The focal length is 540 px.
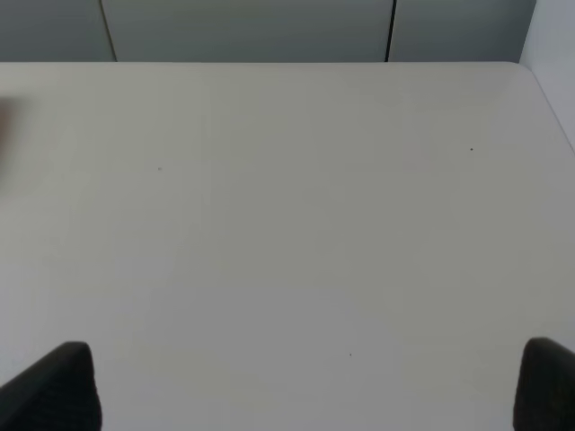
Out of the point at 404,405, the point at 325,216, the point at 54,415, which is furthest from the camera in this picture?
the point at 325,216

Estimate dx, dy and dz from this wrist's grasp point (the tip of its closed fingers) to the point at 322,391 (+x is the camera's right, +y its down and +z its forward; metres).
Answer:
(0.021, 0.089, 0.257)

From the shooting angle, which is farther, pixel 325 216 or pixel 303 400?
pixel 325 216

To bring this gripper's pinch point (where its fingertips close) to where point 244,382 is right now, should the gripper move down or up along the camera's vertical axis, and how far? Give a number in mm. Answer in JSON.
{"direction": "down", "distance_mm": 85}

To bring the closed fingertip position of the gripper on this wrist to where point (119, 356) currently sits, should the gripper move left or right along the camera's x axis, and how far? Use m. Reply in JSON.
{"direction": "left", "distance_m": 0.125}

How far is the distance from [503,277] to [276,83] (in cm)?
34.2

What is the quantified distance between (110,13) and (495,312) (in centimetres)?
60.1

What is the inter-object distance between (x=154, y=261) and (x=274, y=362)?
0.139 m

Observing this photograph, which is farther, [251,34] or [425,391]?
[251,34]

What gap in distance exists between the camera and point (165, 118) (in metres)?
0.591

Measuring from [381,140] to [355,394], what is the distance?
0.284 meters

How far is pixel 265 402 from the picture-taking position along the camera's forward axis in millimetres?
372

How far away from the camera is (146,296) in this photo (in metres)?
0.432

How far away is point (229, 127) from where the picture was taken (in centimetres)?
58.3

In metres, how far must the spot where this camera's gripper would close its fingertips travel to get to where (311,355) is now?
0.285

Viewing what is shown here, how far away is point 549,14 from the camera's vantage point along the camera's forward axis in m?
0.633

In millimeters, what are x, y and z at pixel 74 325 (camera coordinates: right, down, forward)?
(-161, 81, 415)

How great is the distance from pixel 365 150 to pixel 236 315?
0.762 feet

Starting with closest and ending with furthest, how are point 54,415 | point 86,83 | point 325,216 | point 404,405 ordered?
point 54,415, point 404,405, point 325,216, point 86,83

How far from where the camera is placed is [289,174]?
0.530m

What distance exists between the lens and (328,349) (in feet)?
1.308

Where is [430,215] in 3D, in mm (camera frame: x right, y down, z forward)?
(131, -3, 491)

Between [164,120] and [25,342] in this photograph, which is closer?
[25,342]

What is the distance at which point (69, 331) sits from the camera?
41.1 cm

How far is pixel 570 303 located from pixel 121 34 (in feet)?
2.057

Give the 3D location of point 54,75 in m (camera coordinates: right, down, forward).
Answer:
(-0.274, -0.169, 0.647)

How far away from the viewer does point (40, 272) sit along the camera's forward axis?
1.475 ft
